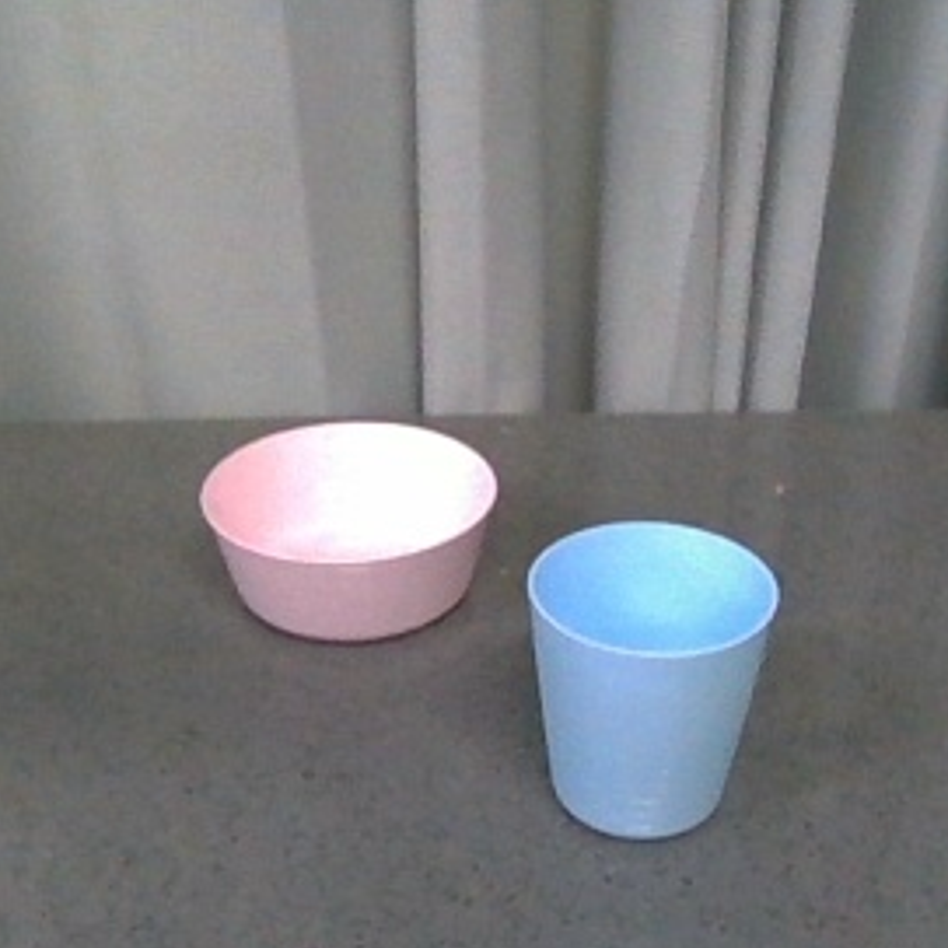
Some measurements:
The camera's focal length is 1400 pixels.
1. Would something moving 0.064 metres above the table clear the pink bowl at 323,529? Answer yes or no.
Yes.
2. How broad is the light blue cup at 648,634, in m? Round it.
0.07
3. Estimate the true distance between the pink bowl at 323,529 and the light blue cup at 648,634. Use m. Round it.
0.20
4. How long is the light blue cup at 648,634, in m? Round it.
0.10
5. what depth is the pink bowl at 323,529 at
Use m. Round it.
0.62
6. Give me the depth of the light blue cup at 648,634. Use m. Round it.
0.48
